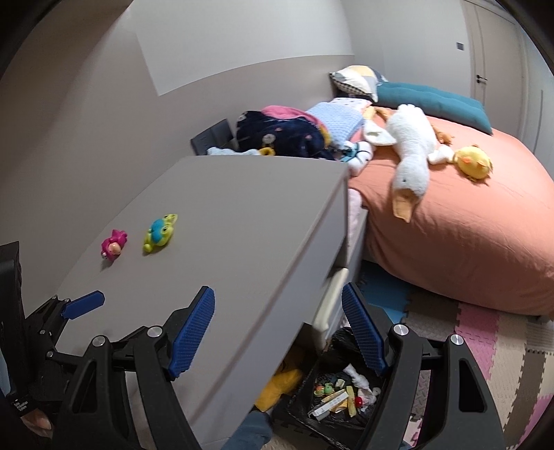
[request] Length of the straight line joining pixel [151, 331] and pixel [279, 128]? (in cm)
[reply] About 62.7 cm apart.
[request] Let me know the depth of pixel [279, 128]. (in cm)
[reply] The depth is 58.4 cm.
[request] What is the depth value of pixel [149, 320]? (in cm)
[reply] Maybe 21.5 cm.
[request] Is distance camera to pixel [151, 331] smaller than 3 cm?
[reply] Nope.
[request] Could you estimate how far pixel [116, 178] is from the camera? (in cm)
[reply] Roughly 42.0 cm.
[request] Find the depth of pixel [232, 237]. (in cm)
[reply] Around 28.4 cm.
